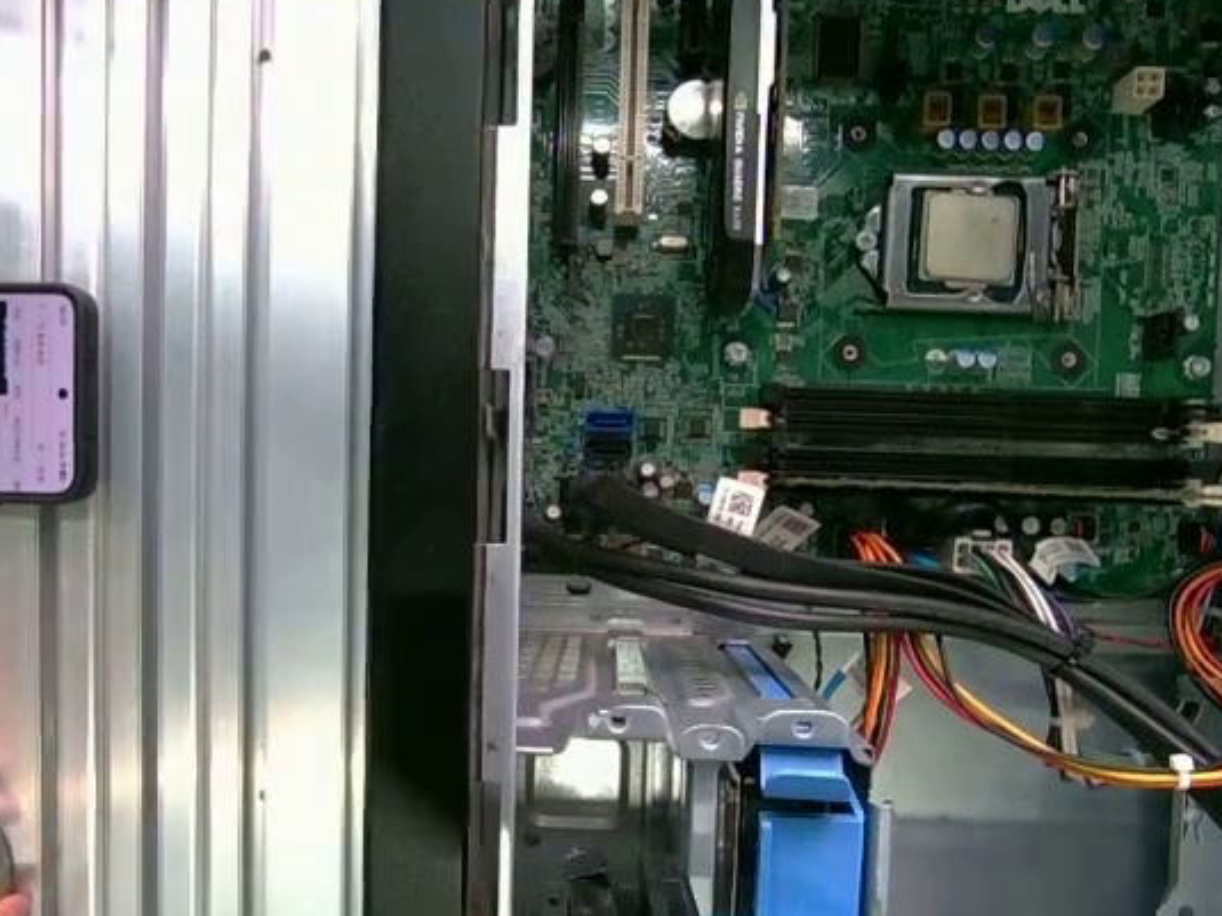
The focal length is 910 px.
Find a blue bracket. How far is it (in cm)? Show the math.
Pixel: (812, 846)
Edges: (759, 836), (864, 841)
Size in the image = √((864 − 759)² + (841 − 836)²) = 105 px
True size ≈ 2.1 cm
Distance from the camera = focal length × true size ÷ size in the image = 910 × 2.1 ÷ 105 = 18.2 cm
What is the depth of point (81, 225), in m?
0.335
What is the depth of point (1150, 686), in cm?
32.1
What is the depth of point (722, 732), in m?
0.177
